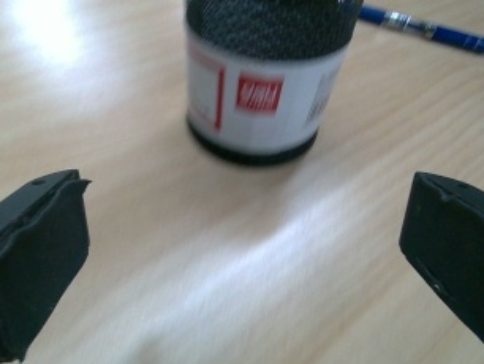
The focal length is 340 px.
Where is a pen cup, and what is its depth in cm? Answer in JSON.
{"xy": [266, 45], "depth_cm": 14.7}
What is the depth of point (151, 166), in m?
0.20
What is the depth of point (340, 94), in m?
0.24
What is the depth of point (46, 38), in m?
0.27
